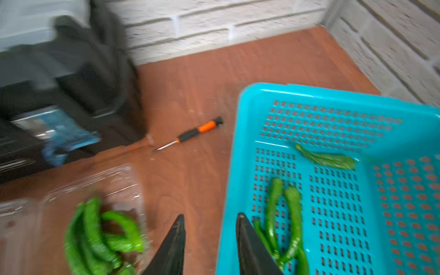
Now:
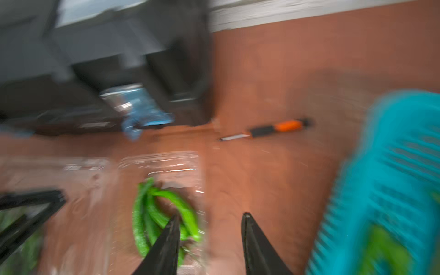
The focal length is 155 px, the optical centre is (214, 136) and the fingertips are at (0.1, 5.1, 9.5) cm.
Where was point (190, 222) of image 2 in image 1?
[132, 232]
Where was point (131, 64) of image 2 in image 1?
[42, 87]
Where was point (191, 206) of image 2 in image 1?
[134, 219]
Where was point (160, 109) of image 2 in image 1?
[83, 128]
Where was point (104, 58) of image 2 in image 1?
[14, 86]
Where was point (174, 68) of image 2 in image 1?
[87, 88]
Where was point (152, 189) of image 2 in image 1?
[87, 208]
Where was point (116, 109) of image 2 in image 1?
[31, 133]
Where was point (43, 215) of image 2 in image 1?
out of view
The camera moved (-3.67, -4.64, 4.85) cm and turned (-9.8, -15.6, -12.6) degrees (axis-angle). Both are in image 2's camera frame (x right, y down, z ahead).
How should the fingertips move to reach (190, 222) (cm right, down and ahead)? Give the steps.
Match in image 1: (132, 232)
Lens distortion: small
Without the rotation = (132, 232) rotated by (9.8, 15.6, 12.6) degrees = (171, 179)
Disparity in y = 179 − 222 = -43 px
Pixels from centre = 179 − 136 = 43 px
Depth = (focal length × move down − pixels from centre × move ahead) ÷ disparity = (155 × (-4.64) − 43 × 4.85) ÷ (-43) = (-719.2 − 208.55) ÷ (-43) = -927.75 ÷ (-43) = 21.6 cm
Right of the camera ≈ -3.4 cm
Down from the camera ≈ 11.3 cm
From the fingertips = (right, down, depth) − fingertips = (-3.4, 11.3, 21.6) − (0.1, 5.1, 9.5) = (-3.5, 6.2, 12.1) cm
Would the fingertips close on that exact spot? no
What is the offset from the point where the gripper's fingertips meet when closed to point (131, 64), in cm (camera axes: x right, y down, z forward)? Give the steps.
Match in image 1: (42, 87)
Lens distortion: small
Without the rotation = (42, 87) rotated by (9.8, 15.6, 12.6) degrees = (121, 42)
Disparity in y = 42 − 64 = -22 px
Pixels from centre = 42 − 136 = -94 px
Depth = (focal length × move down − pixels from centre × move ahead) ÷ disparity = (155 × (-4.64) − (-94) × 4.85) ÷ (-22) = (-719.2 − (-455.9)) ÷ (-22) = -263.3 ÷ (-22) = 12.0 cm
Right of the camera ≈ -6.5 cm
Down from the camera ≈ -5.2 cm
From the fingertips = (right, down, depth) − fingertips = (-6.5, -5.2, 12.0) − (0.1, 5.1, 9.5) = (-6.6, -10.3, 2.5) cm
Would the fingertips close on that exact spot? no
